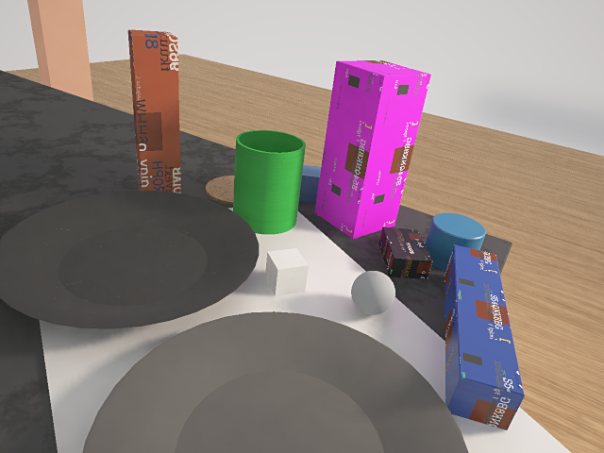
> Say the depth of the box at (156, 109). I need it in metres. Round it.
0.49 m.
> Say the depth of the mug at (268, 179). I need it in metres. Round it.
0.48 m.
> Say the depth of the ball at (373, 293). I need it in metres. Round it.
0.39 m.
> Say the depth of the cube at (286, 272). I need it in metres. Round it.
0.41 m.
> Say the depth of the spot at pixel (477, 251). I need it in metres. Round it.
0.46 m.
> Say the depth of the spot at pixel (166, 390). I need it in metres. Round it.
0.30 m.
> Which is farther out, the spot at pixel (380, 151) or the spot at pixel (357, 350)?
The spot at pixel (380, 151).
